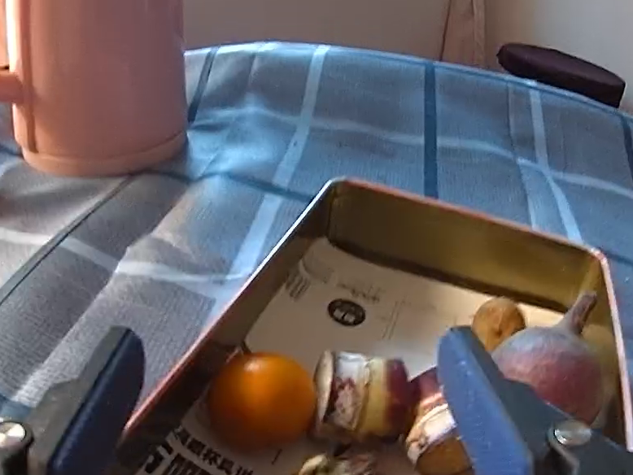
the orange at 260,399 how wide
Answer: roughly 3.6 cm
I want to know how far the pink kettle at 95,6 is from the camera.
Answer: roughly 28.7 cm
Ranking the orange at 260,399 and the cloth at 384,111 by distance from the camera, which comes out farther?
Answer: the cloth
